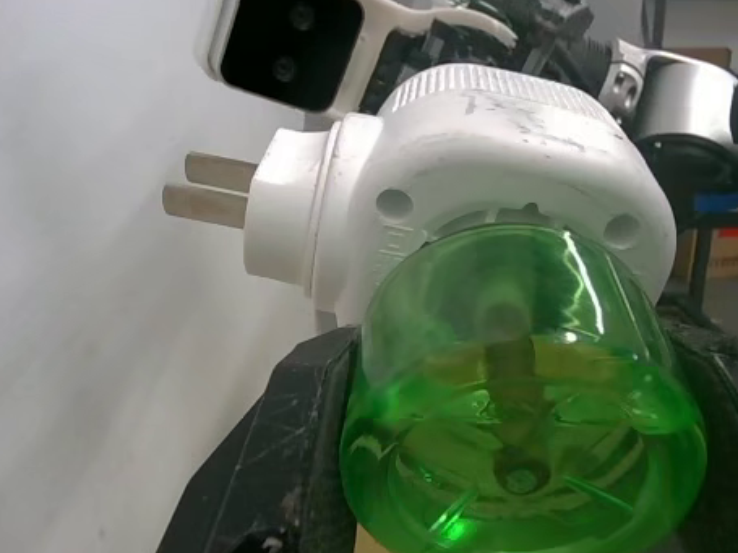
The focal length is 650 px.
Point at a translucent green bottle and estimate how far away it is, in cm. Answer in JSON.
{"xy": [524, 446], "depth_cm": 7.4}
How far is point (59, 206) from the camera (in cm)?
22.0
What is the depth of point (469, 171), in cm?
9.1
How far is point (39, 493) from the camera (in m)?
0.205
